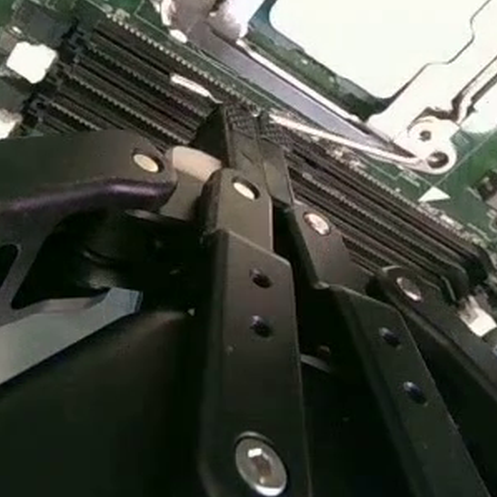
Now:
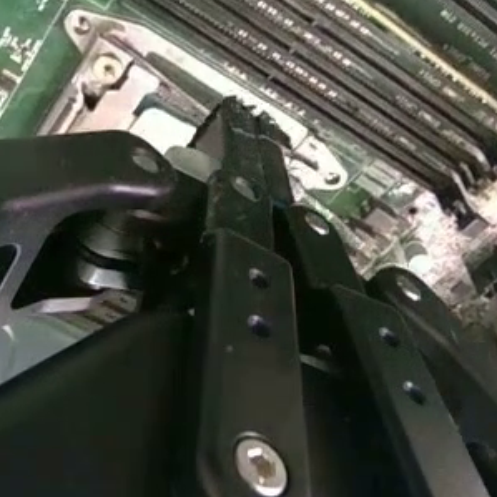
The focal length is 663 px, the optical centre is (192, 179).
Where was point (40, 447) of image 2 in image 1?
on the gripper
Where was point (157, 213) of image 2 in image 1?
on the gripper
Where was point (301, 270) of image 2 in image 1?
on the gripper
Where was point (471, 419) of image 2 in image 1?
on the gripper
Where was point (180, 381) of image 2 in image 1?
on the gripper
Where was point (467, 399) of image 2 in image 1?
on the gripper
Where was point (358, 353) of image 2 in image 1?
on the gripper
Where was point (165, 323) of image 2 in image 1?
on the gripper
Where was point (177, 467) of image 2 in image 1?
on the gripper
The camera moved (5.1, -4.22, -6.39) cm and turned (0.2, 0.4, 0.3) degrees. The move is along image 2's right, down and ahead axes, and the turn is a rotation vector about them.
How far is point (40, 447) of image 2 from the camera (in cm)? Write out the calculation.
Match in image 1: it moves with the camera, so can't triangulate
Depth by eye ≈ 6.2 cm
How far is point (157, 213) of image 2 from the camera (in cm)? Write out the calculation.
Match in image 1: it moves with the camera, so can't triangulate
Depth by eye ≈ 10.9 cm
